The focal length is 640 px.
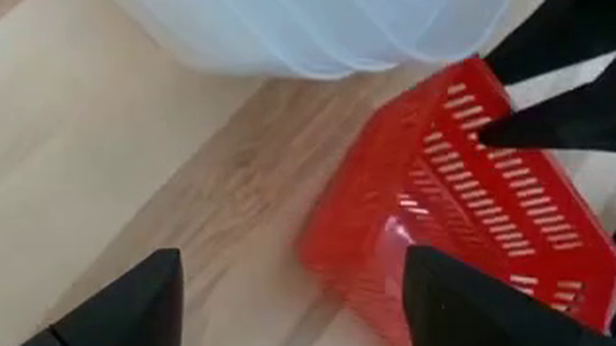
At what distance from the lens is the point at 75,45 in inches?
9.16

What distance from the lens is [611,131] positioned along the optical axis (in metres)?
0.253

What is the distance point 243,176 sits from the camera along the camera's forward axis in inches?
10.86

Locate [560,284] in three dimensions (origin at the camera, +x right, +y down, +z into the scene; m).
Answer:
(0.124, 0.055, 0.331)

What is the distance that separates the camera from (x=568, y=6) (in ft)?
0.921

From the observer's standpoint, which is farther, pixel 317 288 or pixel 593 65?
pixel 593 65

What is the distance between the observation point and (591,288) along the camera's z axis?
32.1cm

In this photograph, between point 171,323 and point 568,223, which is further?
point 568,223

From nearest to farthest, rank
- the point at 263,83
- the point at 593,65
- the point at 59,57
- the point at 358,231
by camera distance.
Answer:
1. the point at 59,57
2. the point at 358,231
3. the point at 263,83
4. the point at 593,65

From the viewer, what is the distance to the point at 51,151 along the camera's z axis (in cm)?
22.9

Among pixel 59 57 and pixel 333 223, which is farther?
pixel 333 223

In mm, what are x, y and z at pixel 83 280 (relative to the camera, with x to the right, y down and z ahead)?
(-88, 42, 238)

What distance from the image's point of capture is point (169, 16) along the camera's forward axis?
0.231 metres

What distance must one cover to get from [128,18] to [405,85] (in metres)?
0.146

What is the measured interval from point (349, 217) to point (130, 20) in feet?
0.395

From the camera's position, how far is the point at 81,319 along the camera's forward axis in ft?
0.245

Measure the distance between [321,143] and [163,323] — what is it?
0.715ft

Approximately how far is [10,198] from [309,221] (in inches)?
5.23

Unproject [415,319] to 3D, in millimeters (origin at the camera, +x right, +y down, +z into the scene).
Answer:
(17, 23, 103)

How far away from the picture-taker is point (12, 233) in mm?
223

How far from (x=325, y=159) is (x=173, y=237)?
83 mm

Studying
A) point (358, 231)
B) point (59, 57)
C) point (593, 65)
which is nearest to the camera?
point (59, 57)

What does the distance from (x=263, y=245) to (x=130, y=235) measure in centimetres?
6.2
